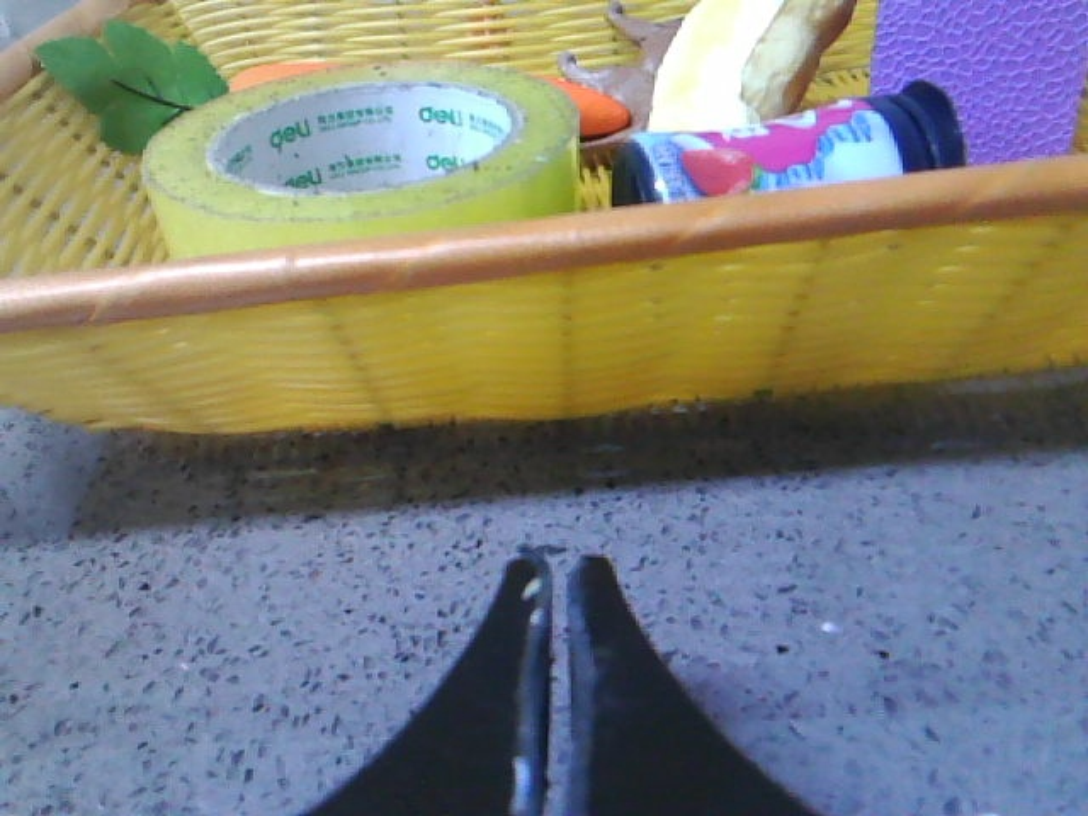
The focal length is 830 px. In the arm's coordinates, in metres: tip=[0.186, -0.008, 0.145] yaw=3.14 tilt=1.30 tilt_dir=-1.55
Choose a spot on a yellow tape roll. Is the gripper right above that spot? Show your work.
Yellow tape roll: pixel (357, 152)
Spot straight below the gripper: (585, 802)
Offset right in the image ≈ -0.056 m
Offset up in the image ≈ 0.179 m
Image right, in the arm's axes = (cos(yaw), sin(yaw)) = (cos(3.14), sin(3.14)) = (-1.000, 0.002)
Image up, in the arm's axes = (-sin(yaw), cos(yaw)) = (-0.002, -1.000)
Move = offset right × image right + offset up × image up = -0.056 × (-1.000, 0.002) + 0.179 × (-0.002, -1.000) = (0.056, -0.179) m
Target = tip + move = (0.186, -0.008) + (0.056, -0.179) = (0.242, -0.187) m
Length of the move = √(0.056² + (-0.179)²) = 0.188 m
Lined up (within 0.02 m)? 0.188 ≥ 0.02, so no
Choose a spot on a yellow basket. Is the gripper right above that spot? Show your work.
Yellow basket: pixel (927, 276)
Spot straight below the gripper: (585, 802)
Offset right in the image ≈ 0.072 m
Offset up in the image ≈ 0.059 m
Image right, in the arm's axes = (cos(yaw), sin(yaw)) = (cos(3.14), sin(3.14)) = (-1.000, 0.002)
Image up, in the arm's axes = (-sin(yaw), cos(yaw)) = (-0.002, -1.000)
Move = offset right × image right + offset up × image up = 0.072 × (-1.000, 0.002) + 0.059 × (-0.002, -1.000) = (-0.072, -0.059) m
Target = tip + move = (0.186, -0.008) + (-0.072, -0.059) = (0.114, -0.067) m
Length of the move = √((-0.072)² + (-0.059)²) = 0.093 m
Lined up (within 0.02 m)? 0.093 ≥ 0.02, so no
